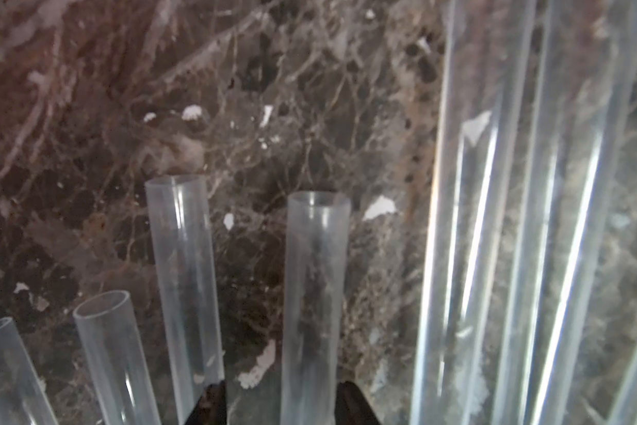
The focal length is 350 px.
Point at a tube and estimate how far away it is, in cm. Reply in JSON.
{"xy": [316, 209], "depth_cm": 9.3}
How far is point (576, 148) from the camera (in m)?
0.08
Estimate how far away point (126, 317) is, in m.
0.10
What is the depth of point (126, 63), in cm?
9.2
